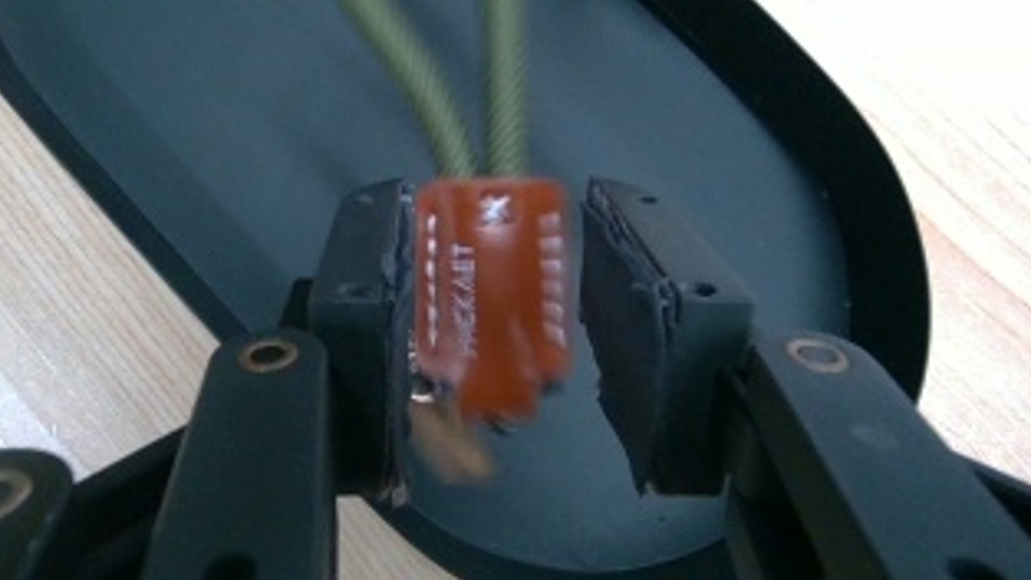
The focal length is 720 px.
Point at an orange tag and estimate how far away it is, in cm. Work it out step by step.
Location: (489, 298)
Opposite edges: (494, 179), (494, 420)
Size in the image = 420 - 179 = 241 px
Real size ≈ 3.3 cm
Depth = focal length · real size / size in the image = 720 · 3.3 / 241 = 9.9 cm
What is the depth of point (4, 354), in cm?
18.9
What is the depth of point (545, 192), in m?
0.101
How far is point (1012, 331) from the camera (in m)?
0.199
